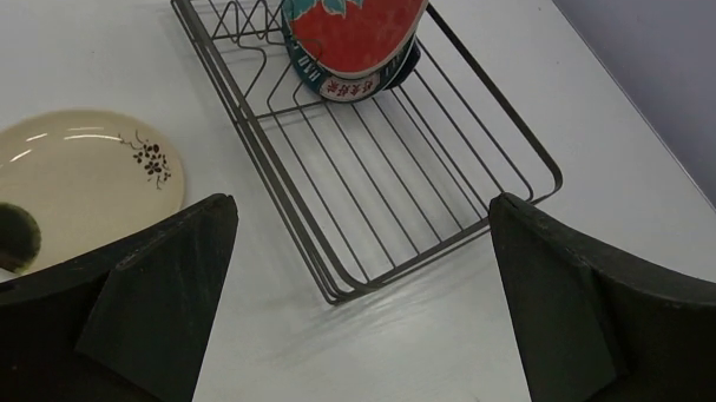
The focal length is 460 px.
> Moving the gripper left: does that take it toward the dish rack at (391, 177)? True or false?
false
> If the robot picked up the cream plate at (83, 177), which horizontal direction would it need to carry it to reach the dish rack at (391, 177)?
right
